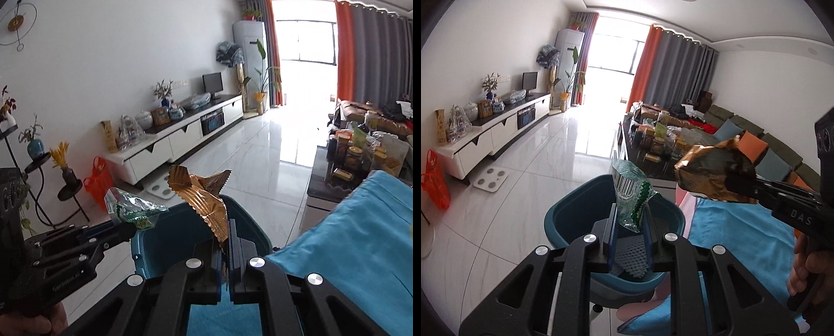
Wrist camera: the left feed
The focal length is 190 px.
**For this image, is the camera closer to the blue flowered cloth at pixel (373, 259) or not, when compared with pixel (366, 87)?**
Yes

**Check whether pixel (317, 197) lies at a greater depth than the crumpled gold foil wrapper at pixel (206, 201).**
Yes

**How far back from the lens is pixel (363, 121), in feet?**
4.9 feet

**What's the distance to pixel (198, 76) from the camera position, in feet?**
8.0 feet

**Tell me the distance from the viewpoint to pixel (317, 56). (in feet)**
8.9 feet

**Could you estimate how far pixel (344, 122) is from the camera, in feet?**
4.3 feet

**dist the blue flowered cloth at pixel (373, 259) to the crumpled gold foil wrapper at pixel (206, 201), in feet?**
0.7 feet

